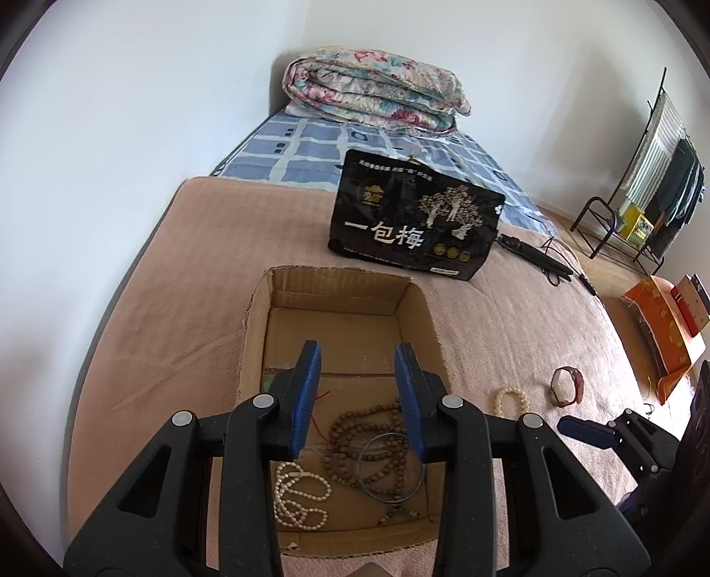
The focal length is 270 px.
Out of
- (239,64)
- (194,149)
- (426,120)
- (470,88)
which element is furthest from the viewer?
(470,88)

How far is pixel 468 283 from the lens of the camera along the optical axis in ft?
1.369

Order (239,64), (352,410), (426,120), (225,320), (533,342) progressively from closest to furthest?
(352,410) < (225,320) < (533,342) < (239,64) < (426,120)

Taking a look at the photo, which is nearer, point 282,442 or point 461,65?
point 282,442

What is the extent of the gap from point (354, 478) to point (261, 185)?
19.21 inches

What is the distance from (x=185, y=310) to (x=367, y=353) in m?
0.219

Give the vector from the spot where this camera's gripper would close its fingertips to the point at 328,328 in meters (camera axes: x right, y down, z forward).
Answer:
(-0.030, 0.020, 0.173)

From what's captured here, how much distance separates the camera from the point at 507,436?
0.209 ft

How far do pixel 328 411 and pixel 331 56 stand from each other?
1.042m

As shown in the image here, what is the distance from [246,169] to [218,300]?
0.388 m

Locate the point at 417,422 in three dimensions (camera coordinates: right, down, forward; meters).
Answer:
(0.019, 0.044, 0.075)

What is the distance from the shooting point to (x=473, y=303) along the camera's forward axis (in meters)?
0.386

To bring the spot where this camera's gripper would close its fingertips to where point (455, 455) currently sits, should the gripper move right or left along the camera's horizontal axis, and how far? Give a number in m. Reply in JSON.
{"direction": "right", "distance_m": 0.026}

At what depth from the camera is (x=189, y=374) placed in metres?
0.231

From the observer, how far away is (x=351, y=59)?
2.439 feet

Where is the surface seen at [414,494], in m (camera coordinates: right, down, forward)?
(0.055, 0.199, 0.192)

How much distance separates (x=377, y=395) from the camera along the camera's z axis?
0.857 feet

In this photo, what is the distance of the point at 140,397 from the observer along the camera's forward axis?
0.643 feet

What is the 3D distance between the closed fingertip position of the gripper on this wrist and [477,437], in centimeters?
7.8

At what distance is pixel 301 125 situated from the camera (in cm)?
84.8

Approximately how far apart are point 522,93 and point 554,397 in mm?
1733

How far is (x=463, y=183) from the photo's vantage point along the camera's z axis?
0.329 meters

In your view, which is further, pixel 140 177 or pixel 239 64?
pixel 239 64

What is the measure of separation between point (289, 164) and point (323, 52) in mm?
546

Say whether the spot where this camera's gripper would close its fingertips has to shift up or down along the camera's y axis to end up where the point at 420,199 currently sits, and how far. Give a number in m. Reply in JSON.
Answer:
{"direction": "up", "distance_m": 0.142}

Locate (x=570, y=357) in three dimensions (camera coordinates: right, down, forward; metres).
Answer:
(0.366, 0.132, 0.346)

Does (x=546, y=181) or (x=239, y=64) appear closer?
(x=239, y=64)
